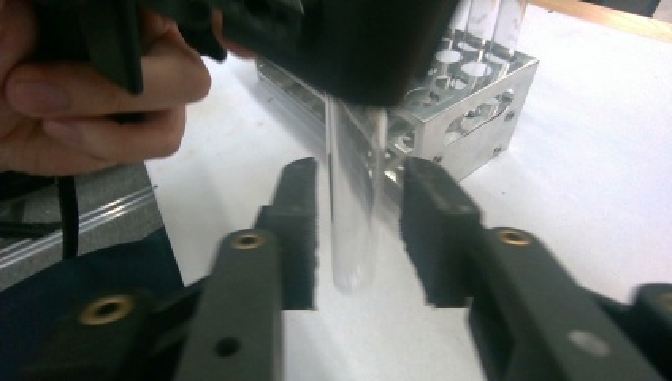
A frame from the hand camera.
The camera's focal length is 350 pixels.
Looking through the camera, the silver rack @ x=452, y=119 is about 0.198 meters away.
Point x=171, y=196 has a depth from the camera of 0.272 meters.
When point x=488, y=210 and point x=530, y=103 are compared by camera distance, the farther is point x=530, y=103.
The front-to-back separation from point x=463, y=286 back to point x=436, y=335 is 0.099 meters.
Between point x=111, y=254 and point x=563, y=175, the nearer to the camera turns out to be point x=563, y=175.
